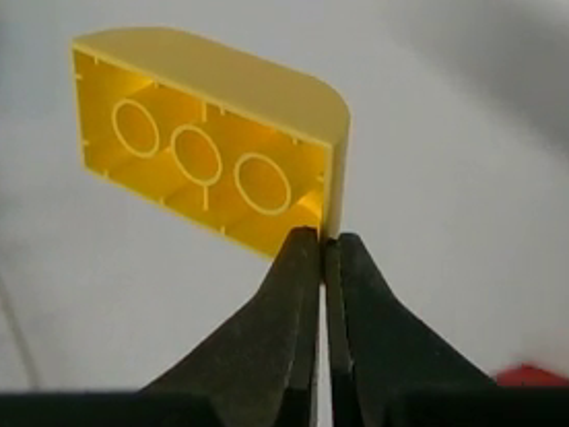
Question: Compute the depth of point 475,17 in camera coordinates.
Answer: Around 25.1 cm

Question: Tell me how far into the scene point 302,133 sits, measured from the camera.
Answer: Around 13.8 cm

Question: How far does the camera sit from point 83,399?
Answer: Around 3.6 cm

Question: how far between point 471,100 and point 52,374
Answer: Around 43.9 cm

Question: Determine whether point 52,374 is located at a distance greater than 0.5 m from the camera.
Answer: Yes

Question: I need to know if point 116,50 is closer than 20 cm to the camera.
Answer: Yes

